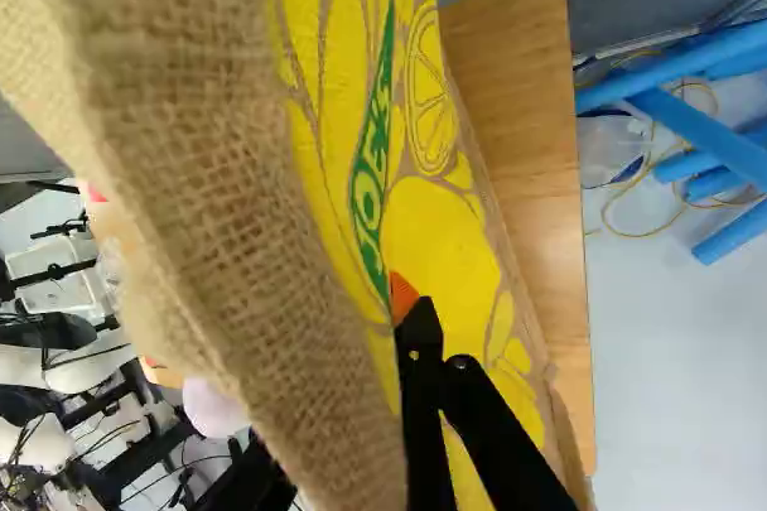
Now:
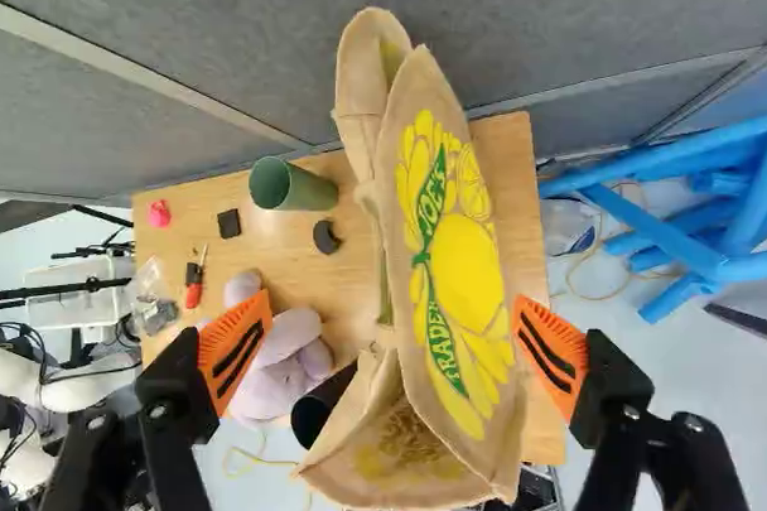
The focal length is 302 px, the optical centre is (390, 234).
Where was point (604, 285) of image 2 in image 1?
[650, 219]
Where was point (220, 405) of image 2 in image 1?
moved
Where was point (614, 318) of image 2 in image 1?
[659, 259]
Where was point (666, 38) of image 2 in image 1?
out of view
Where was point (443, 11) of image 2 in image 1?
out of view
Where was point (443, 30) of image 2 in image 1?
out of view
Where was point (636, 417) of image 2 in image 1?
on the gripper
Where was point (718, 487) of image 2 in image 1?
on the gripper
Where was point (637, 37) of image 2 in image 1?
out of view
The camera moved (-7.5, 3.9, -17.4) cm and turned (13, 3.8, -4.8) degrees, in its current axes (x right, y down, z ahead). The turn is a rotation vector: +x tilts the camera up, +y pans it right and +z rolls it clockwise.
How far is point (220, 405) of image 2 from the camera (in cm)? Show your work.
Same point in image 1: it moved, so can't triangulate
Depth ≈ 12.6 cm
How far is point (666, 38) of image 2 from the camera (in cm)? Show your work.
Same point in image 1: out of view, so can't triangulate
Depth ≈ 41.8 cm
